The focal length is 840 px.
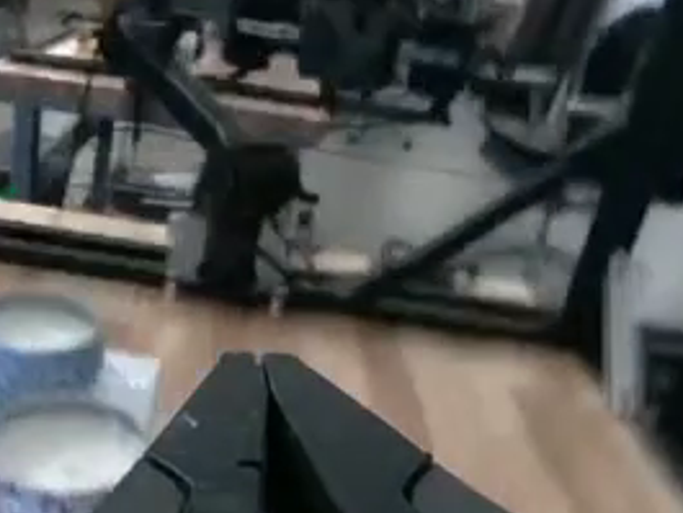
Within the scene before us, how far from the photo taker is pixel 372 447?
0.263ft

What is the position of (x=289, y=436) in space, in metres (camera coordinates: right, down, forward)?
(-0.005, 0.018, 0.084)

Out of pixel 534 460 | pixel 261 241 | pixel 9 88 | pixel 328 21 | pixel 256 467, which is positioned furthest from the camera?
pixel 9 88

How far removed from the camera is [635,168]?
0.849m

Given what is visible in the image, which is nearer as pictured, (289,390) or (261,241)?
(289,390)

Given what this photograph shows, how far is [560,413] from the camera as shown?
32.04 inches

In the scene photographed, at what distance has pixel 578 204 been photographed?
2.884 feet

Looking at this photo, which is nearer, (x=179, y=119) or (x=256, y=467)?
(x=256, y=467)

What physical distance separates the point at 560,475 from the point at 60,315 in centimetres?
48.3

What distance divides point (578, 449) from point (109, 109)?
134.0 centimetres

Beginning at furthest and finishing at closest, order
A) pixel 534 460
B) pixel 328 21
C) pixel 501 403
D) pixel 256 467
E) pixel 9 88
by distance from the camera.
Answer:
pixel 9 88
pixel 501 403
pixel 534 460
pixel 328 21
pixel 256 467

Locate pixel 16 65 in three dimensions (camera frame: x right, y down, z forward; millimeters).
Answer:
(-735, -436, 1804)

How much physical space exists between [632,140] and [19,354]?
0.671 m

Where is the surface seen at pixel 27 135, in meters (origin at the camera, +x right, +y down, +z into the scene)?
(-0.727, -0.283, 1.846)

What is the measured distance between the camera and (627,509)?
688mm

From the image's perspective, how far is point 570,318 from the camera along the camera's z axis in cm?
90.9

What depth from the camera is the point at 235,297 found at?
0.866 metres

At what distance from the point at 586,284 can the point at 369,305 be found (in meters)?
0.214

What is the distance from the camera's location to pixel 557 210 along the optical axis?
34.35 inches

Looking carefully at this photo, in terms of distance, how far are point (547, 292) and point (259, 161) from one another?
1.244 feet

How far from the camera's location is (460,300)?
967 millimetres

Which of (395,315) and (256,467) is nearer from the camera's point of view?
(256,467)

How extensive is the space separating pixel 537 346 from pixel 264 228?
1.041 feet
